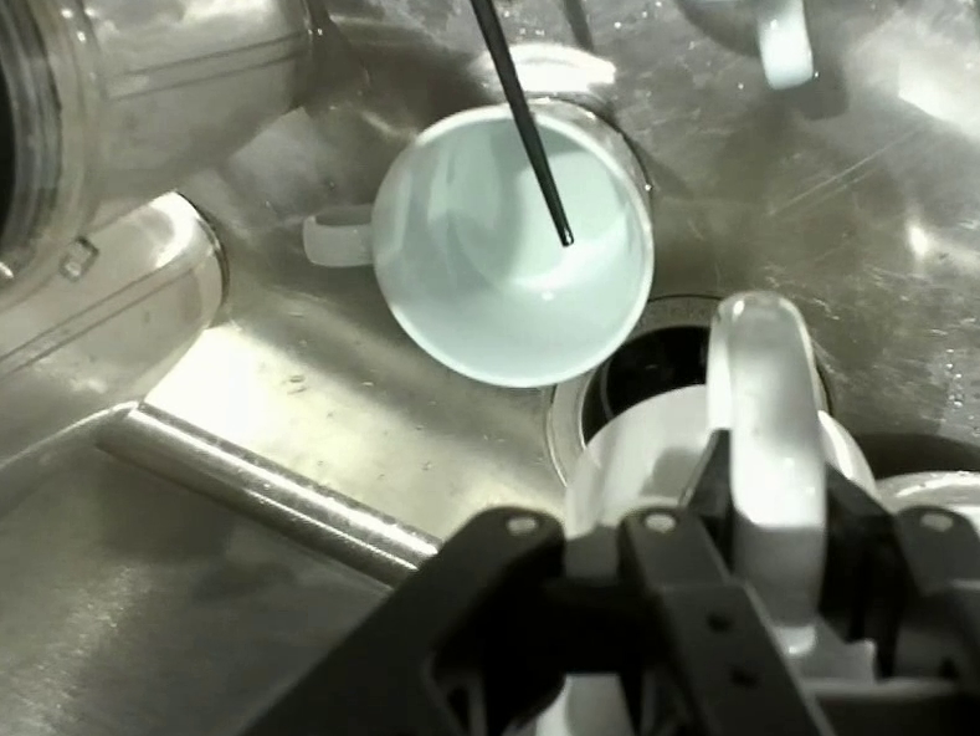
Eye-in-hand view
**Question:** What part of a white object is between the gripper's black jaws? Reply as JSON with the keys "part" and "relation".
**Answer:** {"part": "handle", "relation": "between the gripper's jaws"}

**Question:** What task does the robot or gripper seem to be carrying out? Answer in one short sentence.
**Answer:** It seems to be handling mugs in a metal sink.

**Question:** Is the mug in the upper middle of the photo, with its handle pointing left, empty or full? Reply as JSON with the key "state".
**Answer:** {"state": "empty"}

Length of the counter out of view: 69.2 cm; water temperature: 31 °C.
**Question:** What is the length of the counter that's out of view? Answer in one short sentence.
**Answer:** The counter is 69.2 cm long.

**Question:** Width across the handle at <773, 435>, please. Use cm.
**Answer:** around 1.7 cm

